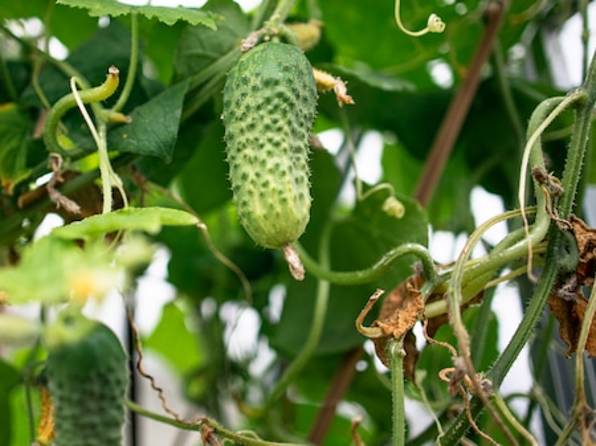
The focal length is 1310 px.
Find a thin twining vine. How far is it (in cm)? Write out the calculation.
Pixel: (102, 152)
Edge pixels: (74, 78), (110, 211)
Size in the image = sqrt((110 - 74)**2 + (211 - 78)**2) = 138 px
Physical size ~ 6.3 cm
Depth = focal length * physical size / size in the image = 1310 * 6.3 / 138 = 59.8 cm
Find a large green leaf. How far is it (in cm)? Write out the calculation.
Pixel: (347, 257)
Edge pixels: (289, 352), (409, 199)
Size in the image = sqrt((409 - 289)**2 + (352 - 199)**2) = 194 px
Physical size ~ 12.5 cm
Depth = focal length * physical size / size in the image = 1310 * 12.5 / 194 = 84.4 cm
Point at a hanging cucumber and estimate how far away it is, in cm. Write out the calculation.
Pixel: (269, 140)
Edge pixels: (269, 43), (272, 246)
Size in the image = sqrt((272 - 269)**2 + (246 - 43)**2) = 203 px
Physical size ~ 9.0 cm
Depth = focal length * physical size / size in the image = 1310 * 9.0 / 203 = 58.1 cm
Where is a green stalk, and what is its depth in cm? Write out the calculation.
Pixel: (313, 326)
Edge pixels: (266, 413), (331, 220)
Size in the image = sqrt((331 - 266)**2 + (413 - 220)**2) = 204 px
Physical size ~ 12.3 cm
Depth = focal length * physical size / size in the image = 1310 * 12.3 / 204 = 79.0 cm
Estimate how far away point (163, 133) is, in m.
0.655
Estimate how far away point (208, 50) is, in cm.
71.3
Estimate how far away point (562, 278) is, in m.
0.601
